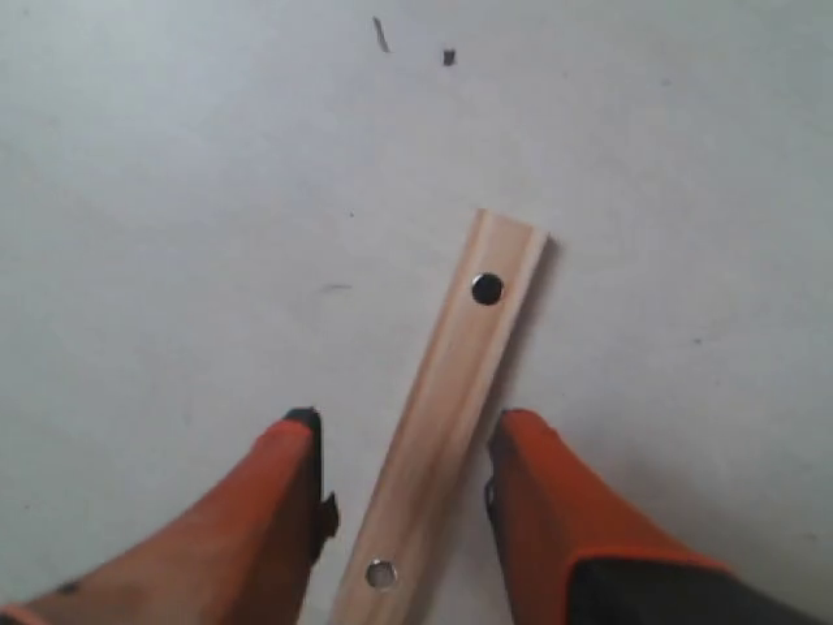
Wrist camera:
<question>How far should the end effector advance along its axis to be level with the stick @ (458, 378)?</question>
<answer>Roughly 2.9 centimeters ahead of the tips.</answer>
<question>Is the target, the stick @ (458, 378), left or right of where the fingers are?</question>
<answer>Right!</answer>
